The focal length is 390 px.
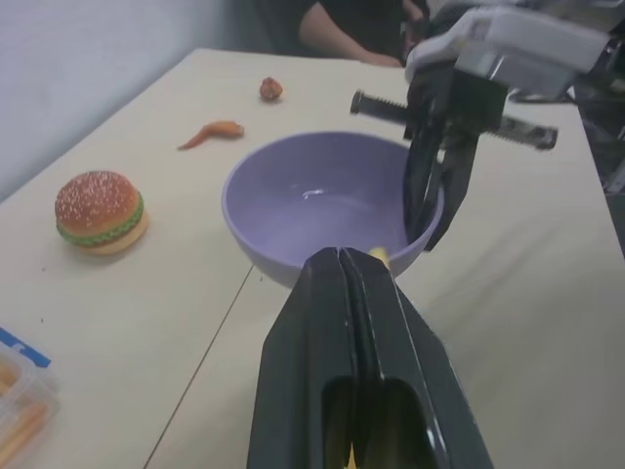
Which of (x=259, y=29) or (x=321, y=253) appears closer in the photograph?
(x=321, y=253)

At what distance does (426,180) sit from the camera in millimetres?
213

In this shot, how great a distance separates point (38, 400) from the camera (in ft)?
0.846

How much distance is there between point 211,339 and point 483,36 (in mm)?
273

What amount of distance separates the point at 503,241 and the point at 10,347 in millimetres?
416

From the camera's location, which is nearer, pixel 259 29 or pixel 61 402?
pixel 61 402

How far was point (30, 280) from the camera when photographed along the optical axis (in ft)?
1.213

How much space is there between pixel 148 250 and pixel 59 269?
90 mm

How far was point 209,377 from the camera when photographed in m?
0.289

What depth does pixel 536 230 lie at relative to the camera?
1.255ft

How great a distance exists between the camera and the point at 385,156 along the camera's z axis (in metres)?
0.252

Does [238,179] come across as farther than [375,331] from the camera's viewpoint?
Yes

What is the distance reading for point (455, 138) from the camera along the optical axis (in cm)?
21.3

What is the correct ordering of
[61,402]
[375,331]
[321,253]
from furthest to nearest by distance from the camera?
[61,402]
[321,253]
[375,331]

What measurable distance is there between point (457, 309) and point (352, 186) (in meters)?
0.144

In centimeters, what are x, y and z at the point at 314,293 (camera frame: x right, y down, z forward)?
(0.0, 1.0, 6.9)

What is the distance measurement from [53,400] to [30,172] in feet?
1.265

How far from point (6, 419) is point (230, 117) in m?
0.456

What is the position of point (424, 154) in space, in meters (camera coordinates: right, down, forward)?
(0.062, -0.045, 0.212)

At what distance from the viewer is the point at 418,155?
0.214 m

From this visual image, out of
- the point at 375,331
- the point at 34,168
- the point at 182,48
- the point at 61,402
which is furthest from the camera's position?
the point at 182,48

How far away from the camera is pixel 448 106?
194 mm

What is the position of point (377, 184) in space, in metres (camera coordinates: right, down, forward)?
(0.044, -0.035, 0.261)
